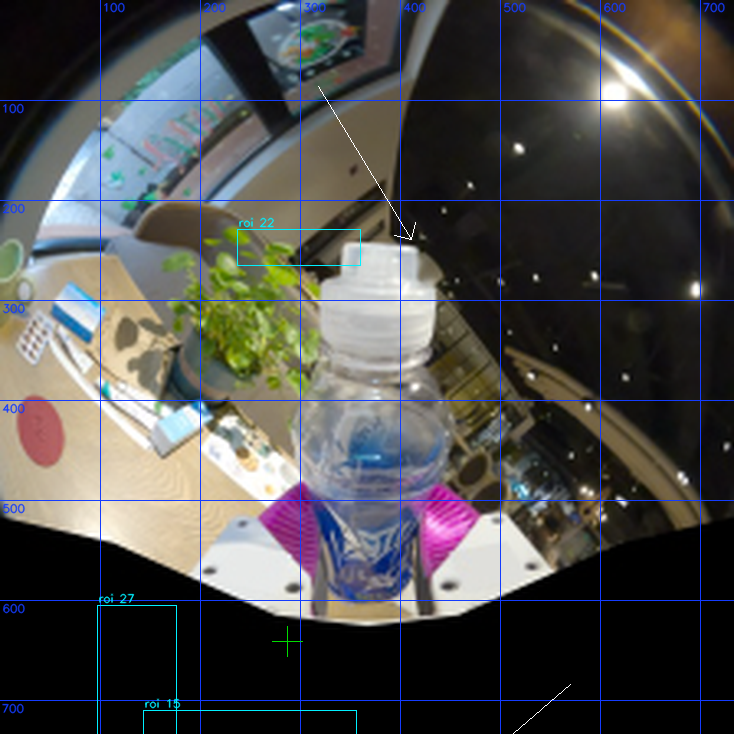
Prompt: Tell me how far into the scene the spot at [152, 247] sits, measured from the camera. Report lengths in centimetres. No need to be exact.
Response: About 88 centimetres

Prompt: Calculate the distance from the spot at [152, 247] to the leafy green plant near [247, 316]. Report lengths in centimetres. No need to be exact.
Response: About 101 centimetres

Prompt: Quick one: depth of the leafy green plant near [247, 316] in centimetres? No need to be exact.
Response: About 38 centimetres

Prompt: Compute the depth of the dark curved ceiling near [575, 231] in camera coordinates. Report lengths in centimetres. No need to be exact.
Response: About 203 centimetres

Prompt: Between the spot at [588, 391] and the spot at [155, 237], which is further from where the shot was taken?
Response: The spot at [588, 391]

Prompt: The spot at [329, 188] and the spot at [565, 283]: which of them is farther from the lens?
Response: The spot at [565, 283]

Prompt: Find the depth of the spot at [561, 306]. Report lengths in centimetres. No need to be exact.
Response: About 312 centimetres

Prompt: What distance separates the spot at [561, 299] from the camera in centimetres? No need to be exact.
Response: About 303 centimetres

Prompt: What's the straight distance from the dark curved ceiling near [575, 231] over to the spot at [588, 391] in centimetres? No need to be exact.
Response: About 269 centimetres

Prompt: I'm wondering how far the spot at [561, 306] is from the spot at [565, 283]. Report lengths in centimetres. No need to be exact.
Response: About 45 centimetres

